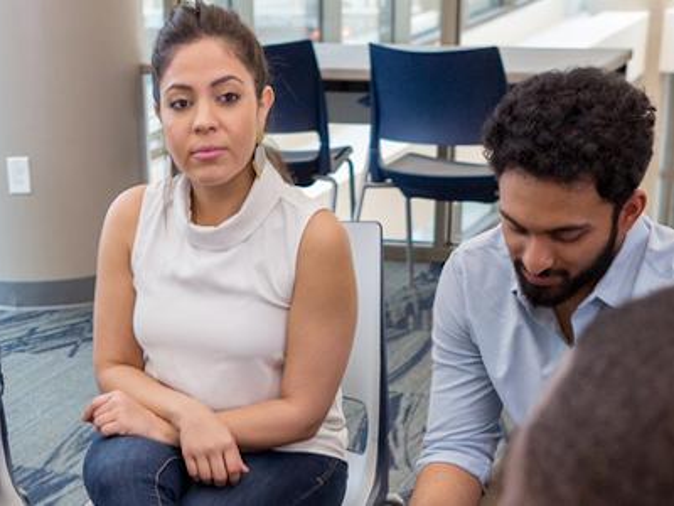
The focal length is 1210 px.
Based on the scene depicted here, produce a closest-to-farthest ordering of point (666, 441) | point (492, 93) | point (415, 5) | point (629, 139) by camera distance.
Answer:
point (666, 441) → point (629, 139) → point (492, 93) → point (415, 5)

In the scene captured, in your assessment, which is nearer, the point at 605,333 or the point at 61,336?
the point at 605,333

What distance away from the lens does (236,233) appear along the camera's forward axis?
1703 mm

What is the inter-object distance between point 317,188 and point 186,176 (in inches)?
119

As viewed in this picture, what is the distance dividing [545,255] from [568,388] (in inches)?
38.6

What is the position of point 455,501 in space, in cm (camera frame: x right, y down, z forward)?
(15, 32, 160)

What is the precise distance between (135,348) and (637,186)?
2.38 ft

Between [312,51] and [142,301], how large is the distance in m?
2.24

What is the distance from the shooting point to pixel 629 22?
213 inches

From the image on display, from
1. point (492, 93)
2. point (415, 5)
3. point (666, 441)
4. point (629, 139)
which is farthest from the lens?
point (415, 5)

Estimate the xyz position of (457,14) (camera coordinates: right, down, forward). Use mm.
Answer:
(409, -842, 4440)

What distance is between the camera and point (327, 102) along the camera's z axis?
424cm

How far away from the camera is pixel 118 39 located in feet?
12.8

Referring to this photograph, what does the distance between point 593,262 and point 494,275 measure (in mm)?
137

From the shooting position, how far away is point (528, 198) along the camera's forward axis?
1.48 meters

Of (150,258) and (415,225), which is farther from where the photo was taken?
(415,225)

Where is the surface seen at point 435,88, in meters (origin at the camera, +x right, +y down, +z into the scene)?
(0.29, -0.50, 3.78)

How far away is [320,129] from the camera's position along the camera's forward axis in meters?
3.95

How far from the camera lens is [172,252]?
1.72m

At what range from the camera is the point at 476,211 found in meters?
4.89

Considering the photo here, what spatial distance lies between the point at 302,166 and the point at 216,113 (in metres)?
2.32

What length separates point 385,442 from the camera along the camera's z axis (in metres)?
1.81
